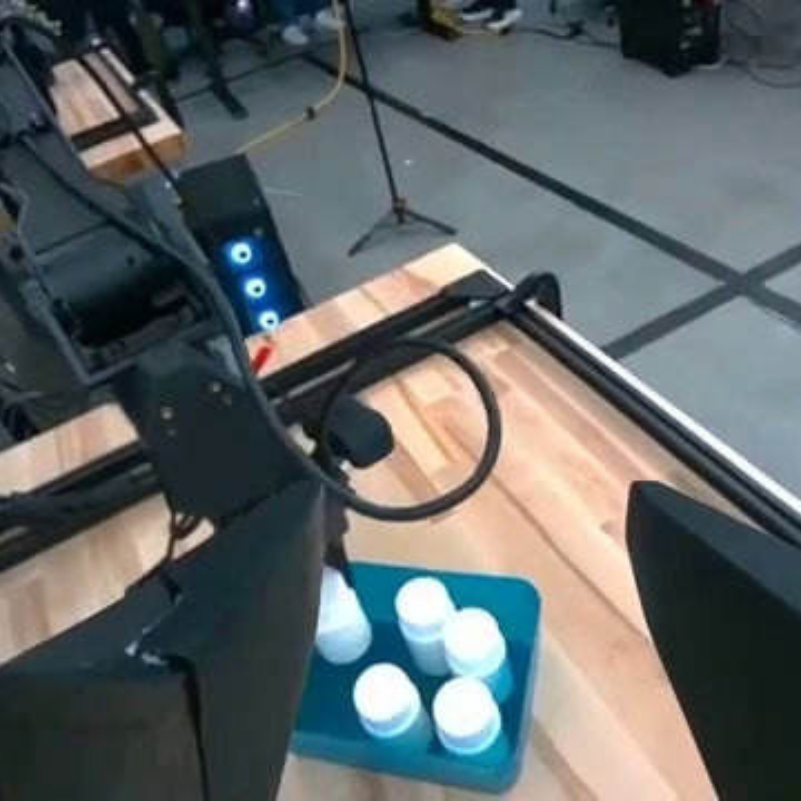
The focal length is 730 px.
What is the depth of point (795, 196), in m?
2.451
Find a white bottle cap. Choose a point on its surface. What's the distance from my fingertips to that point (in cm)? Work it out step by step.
Where the fingertips would meet: at (493, 520), depth ~ 10.9 cm
White bottle cap: at (386, 693), depth ~ 44.9 cm
Ahead = object depth - fingertip depth = 44.9 - 10.9 = 34.0 cm
Right of the fingertips ~ -3.4 cm
Down from the fingertips ~ 16.5 cm
Distance = sqrt(ahead**2 + right**2 + down**2) = sqrt(34.0**2 + (-3.4)**2 + 16.5**2) = 37.9 cm
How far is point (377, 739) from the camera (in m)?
0.451
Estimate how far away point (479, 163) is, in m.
3.150
